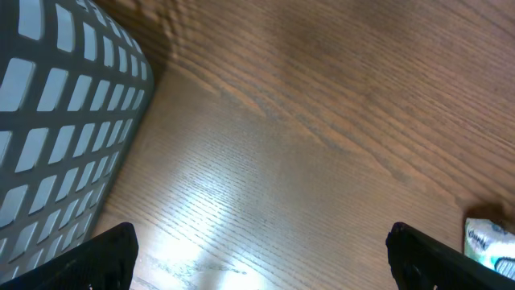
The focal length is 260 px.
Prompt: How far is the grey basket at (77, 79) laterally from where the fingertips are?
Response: Left by 11 centimeters.

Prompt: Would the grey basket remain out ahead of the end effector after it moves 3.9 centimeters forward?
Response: Yes.

